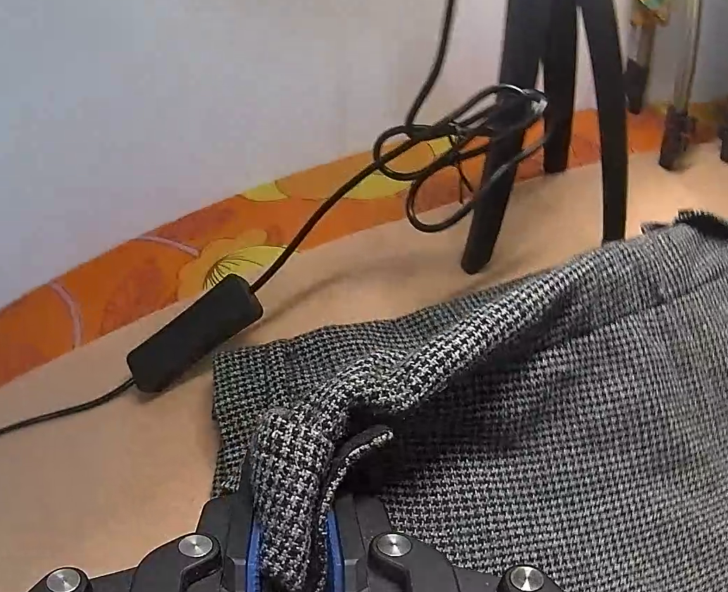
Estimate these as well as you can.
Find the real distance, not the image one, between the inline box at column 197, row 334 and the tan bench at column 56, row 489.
9.9 centimeters

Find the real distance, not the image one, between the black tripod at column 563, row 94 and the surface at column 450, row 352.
17.8 centimeters

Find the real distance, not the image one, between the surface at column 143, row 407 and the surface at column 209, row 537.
11.6 centimeters

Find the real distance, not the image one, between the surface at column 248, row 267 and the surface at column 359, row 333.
9.0 centimeters

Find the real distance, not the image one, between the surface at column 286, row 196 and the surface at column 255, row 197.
2.1 centimeters

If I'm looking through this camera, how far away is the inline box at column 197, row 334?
17.1 centimeters

